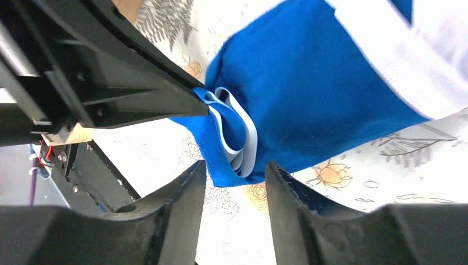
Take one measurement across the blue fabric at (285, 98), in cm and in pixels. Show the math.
Physical span ≈ 9.9 cm
Edge pixels: (241, 30), (325, 159)
Span in the image = sqrt((325 - 241)^2 + (159 - 30)^2) = 154 px
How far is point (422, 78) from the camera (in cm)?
10.6
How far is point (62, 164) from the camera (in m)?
0.349
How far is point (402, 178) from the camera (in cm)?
13.2
